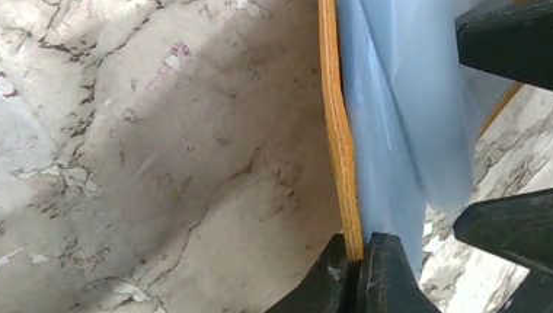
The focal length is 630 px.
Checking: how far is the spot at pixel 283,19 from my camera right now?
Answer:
About 168 millimetres
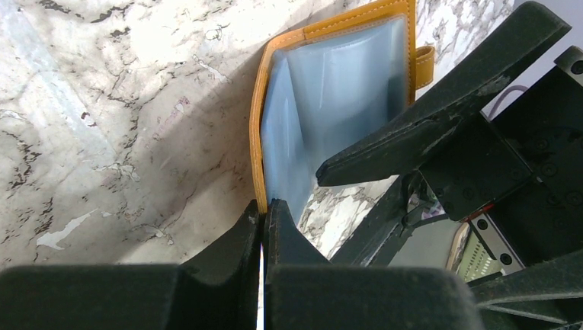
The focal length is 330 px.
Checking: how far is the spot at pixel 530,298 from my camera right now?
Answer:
About 117 millimetres
